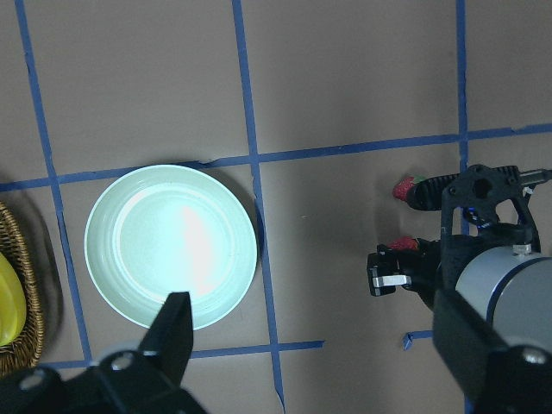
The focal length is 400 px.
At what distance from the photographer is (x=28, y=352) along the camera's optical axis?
1.568 feet

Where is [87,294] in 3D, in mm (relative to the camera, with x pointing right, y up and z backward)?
(-241, -111, -498)

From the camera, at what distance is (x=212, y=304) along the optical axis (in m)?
0.481

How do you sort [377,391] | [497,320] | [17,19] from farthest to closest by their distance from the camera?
[377,391], [17,19], [497,320]

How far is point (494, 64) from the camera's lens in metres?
0.439

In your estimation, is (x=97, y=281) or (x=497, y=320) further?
(x=97, y=281)

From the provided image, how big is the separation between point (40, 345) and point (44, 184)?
0.617 ft

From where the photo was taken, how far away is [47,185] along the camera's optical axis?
47.2 cm

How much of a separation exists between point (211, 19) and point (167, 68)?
72mm

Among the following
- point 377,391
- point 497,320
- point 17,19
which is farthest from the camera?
point 377,391

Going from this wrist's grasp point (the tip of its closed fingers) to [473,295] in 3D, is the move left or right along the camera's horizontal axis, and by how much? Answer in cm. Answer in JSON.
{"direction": "right", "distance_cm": 11.0}

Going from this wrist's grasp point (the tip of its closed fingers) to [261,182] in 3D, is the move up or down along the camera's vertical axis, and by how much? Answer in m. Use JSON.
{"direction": "up", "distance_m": 0.065}

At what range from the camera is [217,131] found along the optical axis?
0.458 meters

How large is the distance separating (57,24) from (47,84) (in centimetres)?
6.5

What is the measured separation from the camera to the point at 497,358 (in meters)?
0.106

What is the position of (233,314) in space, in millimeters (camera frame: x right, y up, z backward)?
(-61, -135, -498)

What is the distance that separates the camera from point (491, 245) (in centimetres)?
28.2

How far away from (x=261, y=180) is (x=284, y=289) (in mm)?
136

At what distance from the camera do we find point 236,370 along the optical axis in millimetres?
513

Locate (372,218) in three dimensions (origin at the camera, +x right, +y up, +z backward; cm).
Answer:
(10.4, -1.6, -47.3)

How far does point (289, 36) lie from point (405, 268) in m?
0.272

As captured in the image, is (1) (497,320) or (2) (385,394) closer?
(1) (497,320)

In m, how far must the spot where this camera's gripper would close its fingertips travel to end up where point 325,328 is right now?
0.362

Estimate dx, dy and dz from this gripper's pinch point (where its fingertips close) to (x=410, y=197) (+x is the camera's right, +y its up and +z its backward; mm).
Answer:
(116, 47, -246)

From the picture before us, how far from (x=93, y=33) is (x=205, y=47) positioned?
0.406ft

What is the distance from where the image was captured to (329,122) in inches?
17.85

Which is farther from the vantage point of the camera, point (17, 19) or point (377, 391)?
point (377, 391)
